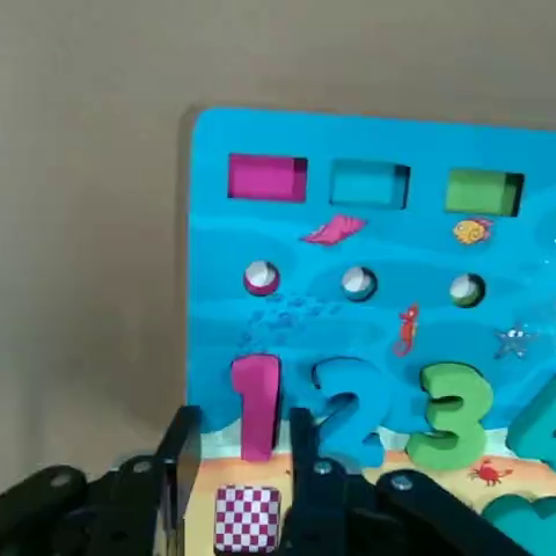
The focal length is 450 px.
The red-and-white checkered square at [247, 516] is located 0.040 meters from the end effector's fingertips.
